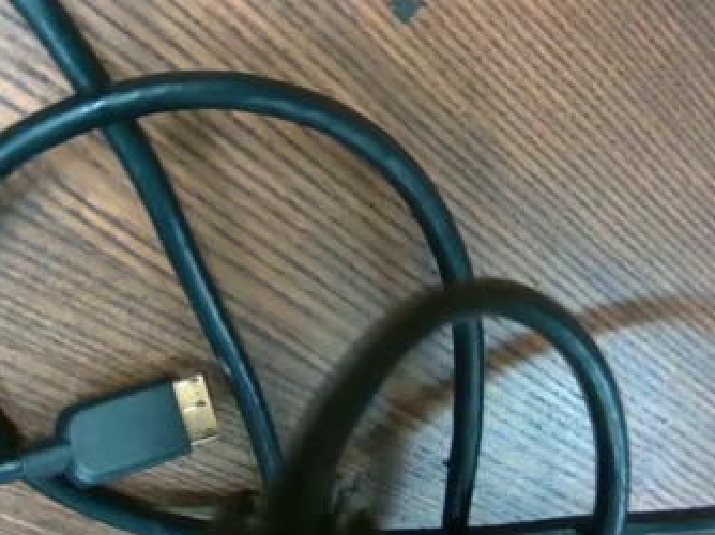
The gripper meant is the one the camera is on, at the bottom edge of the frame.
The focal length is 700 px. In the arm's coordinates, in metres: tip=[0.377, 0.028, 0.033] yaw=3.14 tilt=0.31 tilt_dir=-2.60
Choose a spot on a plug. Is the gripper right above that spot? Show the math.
Plug: pixel (138, 429)
Going straight down, the gripper lands at: (242, 397)
Gap right in the picture ≈ -0.020 m
Gap up in the picture ≈ -0.002 m
Picture right, in the arm's axes = (cos(yaw), sin(yaw)) = (cos(3.14), sin(3.14)) = (-1.000, 0.002)
Picture up, in the arm's axes = (-sin(yaw), cos(yaw)) = (-0.002, -1.000)
Move = gap right × picture right + gap up × picture up = -0.020 × (-1.000, 0.002) + (-0.002) × (-0.002, -1.000) = (0.020, 0.002) m
Target = tip + move = (0.377, 0.028) + (0.020, 0.002) = (0.397, 0.030) m
Length of the move = √(0.020² + 0.002²) = 0.02010 m
Lined up (within 0.02 m)? 0.02010 ≥ 0.02, so no
